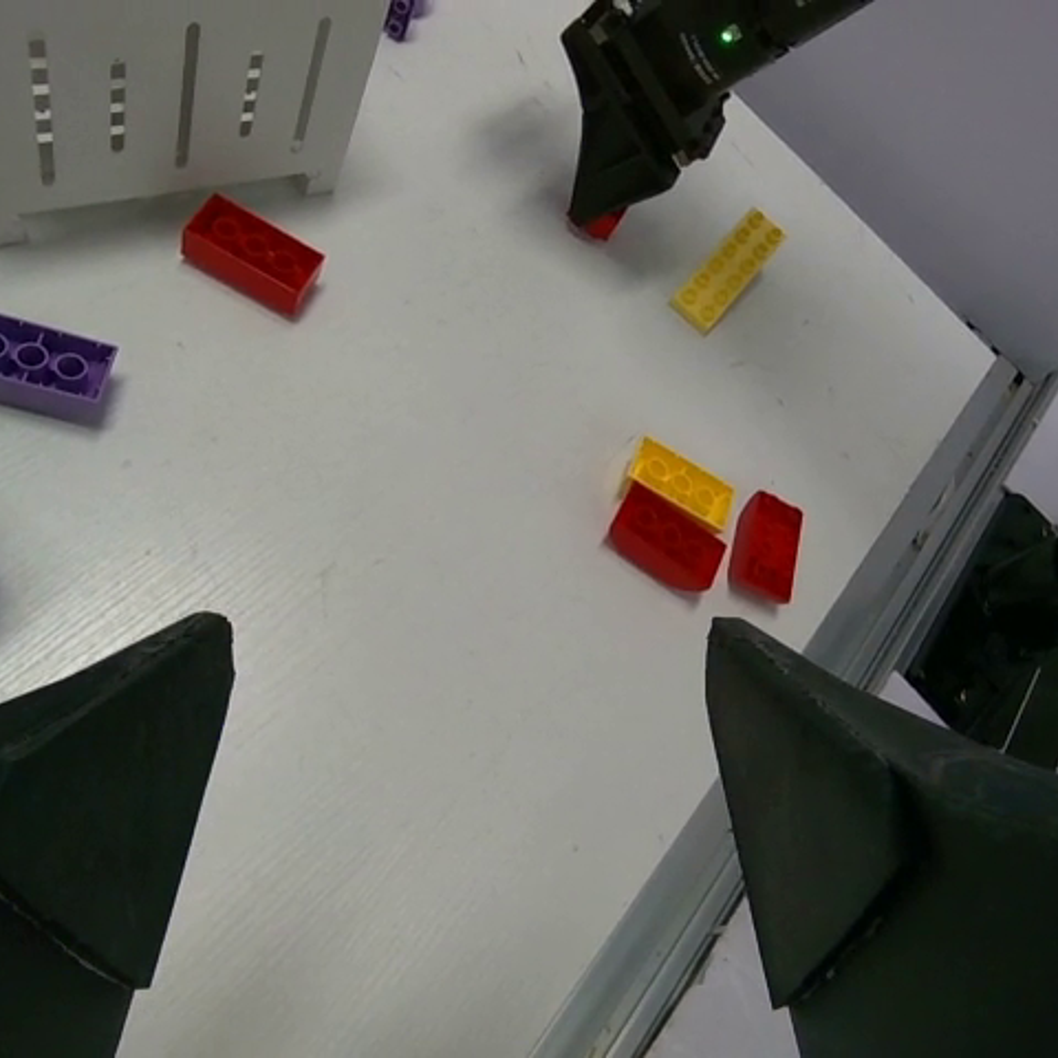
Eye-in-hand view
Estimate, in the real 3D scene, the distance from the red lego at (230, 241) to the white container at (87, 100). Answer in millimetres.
90 mm
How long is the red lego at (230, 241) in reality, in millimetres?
70 mm
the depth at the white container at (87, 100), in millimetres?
364 mm
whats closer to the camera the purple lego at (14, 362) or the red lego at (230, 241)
the purple lego
